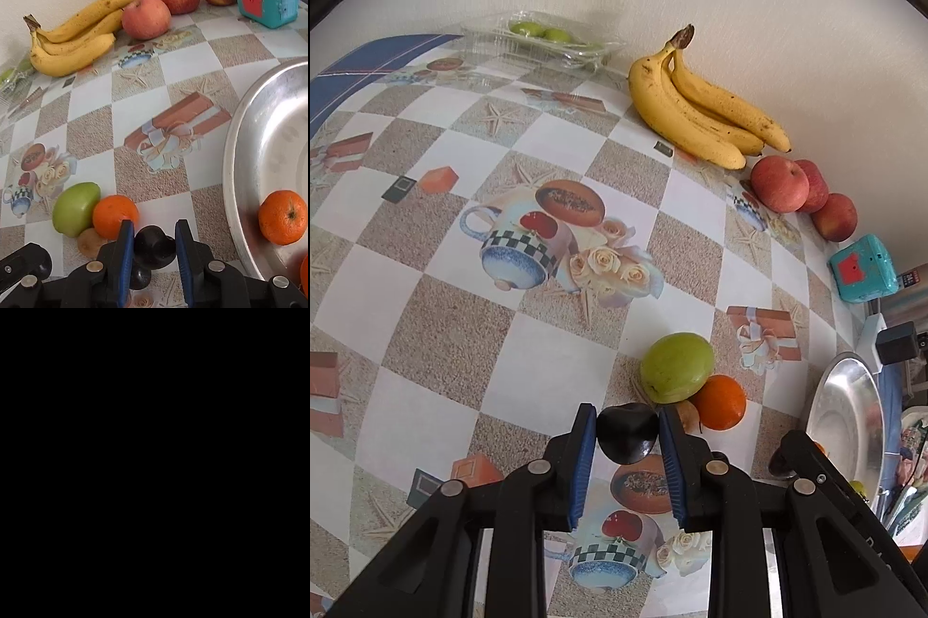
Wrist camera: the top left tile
Question: depth from camera for the small brown fruit near (88, 241)
a: 24.9 cm
b: 39.7 cm
c: 15.7 cm
Answer: c

Question: Please determine whether the tray near (237, 147) is closer to the camera than point (192, 134).
a: Yes
b: No
Answer: a

Question: Does point (75, 282) lie farther from the camera than point (304, 171)?
a: Yes
b: No
Answer: b

